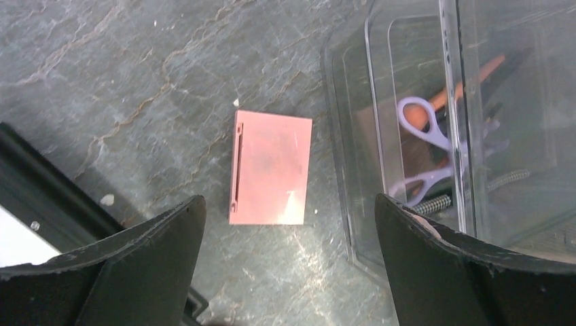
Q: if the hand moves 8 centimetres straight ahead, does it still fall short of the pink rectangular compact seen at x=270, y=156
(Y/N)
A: N.
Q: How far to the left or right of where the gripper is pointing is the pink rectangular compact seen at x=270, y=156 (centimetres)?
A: It's 1.2 centimetres left.
